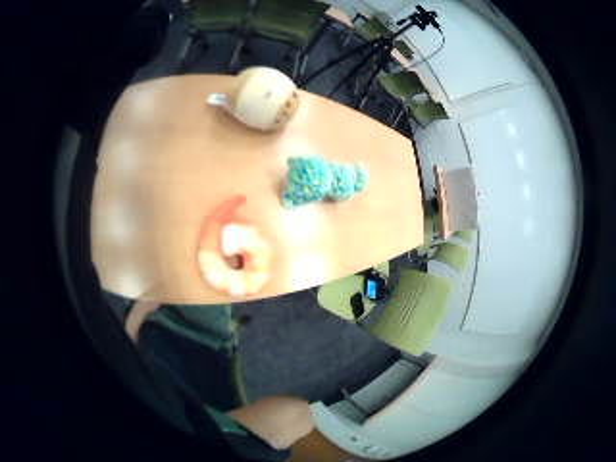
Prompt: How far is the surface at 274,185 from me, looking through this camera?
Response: In this image, the depth of the surface at 274,185 is roughly 9.9 inches.

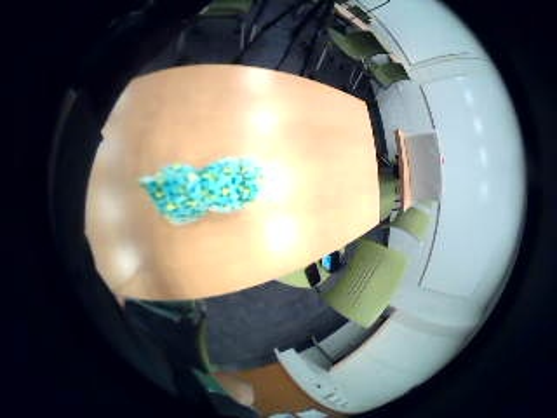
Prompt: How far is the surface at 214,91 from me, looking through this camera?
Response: In this image, the depth of the surface at 214,91 is roughly 6.9 inches.

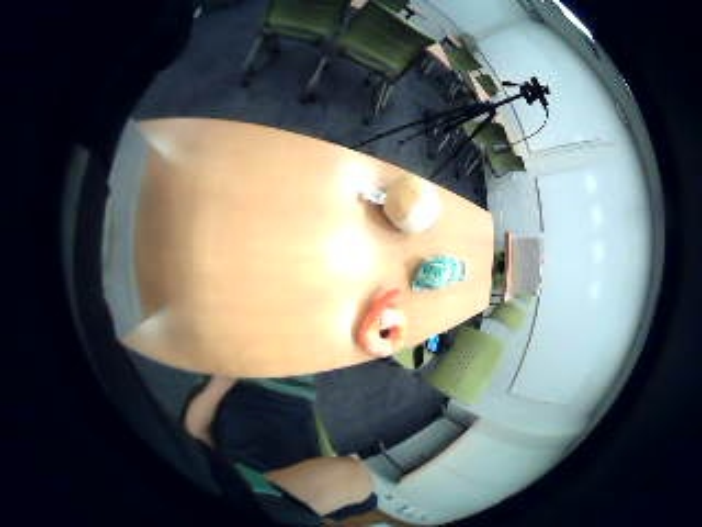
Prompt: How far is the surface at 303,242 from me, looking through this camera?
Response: In this image, the depth of the surface at 303,242 is roughly 10.8 inches.

